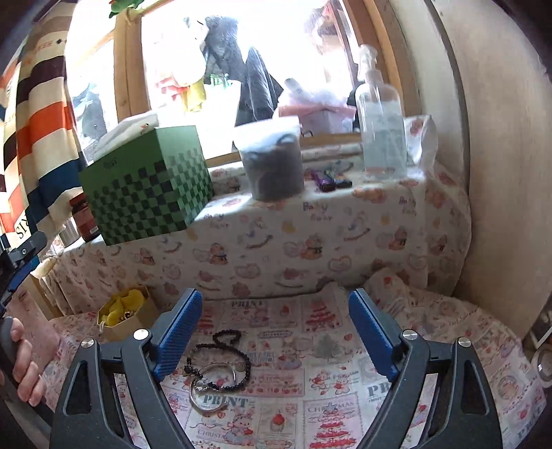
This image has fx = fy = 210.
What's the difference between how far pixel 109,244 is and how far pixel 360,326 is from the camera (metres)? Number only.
0.175

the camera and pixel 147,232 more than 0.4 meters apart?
no

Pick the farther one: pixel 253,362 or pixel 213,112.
pixel 213,112

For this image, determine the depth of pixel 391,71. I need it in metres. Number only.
0.272

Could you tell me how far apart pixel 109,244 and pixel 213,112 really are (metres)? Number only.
0.567

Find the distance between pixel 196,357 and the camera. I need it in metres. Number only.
0.227

